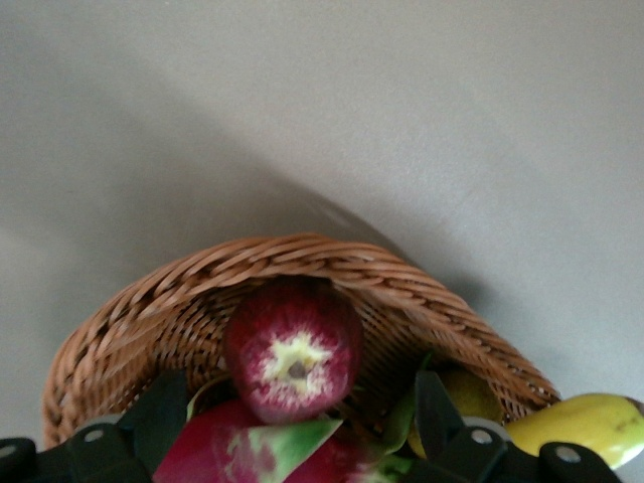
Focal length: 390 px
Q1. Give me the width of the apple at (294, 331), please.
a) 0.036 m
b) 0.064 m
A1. b) 0.064 m

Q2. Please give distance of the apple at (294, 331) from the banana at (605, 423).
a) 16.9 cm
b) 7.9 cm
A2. a) 16.9 cm

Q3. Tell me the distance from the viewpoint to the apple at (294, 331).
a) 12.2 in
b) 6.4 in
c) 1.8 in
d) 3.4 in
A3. b) 6.4 in

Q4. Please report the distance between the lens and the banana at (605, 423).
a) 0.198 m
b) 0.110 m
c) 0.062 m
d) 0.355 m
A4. a) 0.198 m

